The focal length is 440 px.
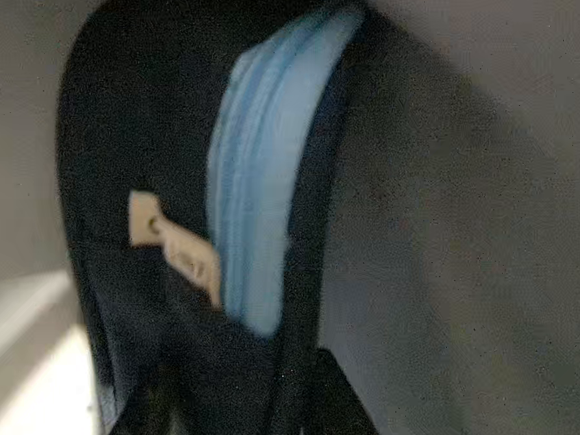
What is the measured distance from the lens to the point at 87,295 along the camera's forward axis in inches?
4.55

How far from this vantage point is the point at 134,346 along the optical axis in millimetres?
110

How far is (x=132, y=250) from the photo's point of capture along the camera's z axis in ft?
0.338

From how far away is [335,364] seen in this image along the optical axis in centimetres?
9.8

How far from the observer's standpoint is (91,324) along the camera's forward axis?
119 millimetres
